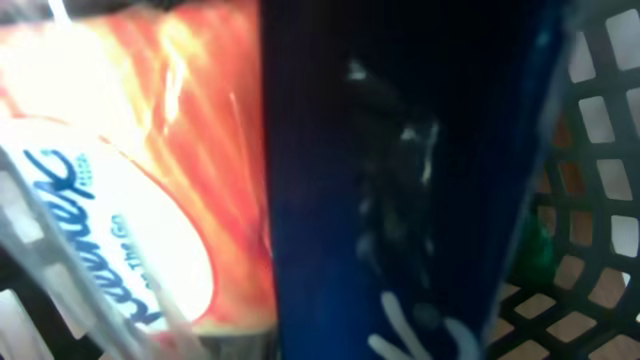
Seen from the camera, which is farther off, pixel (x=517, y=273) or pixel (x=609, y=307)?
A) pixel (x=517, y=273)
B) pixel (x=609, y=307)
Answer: A
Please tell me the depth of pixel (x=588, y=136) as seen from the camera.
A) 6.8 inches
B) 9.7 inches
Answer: A
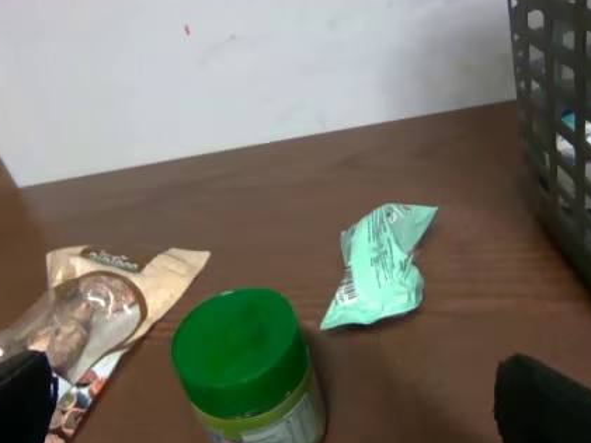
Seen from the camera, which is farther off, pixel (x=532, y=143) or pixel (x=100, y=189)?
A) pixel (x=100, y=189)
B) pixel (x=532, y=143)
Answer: A
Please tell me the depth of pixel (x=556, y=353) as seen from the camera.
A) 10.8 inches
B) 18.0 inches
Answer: A
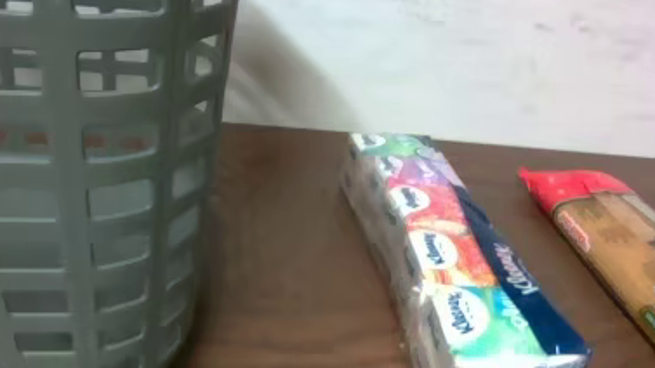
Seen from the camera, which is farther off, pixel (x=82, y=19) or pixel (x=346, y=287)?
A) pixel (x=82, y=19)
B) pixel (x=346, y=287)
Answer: B
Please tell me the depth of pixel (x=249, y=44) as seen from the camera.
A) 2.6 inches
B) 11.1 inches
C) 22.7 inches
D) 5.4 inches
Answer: C
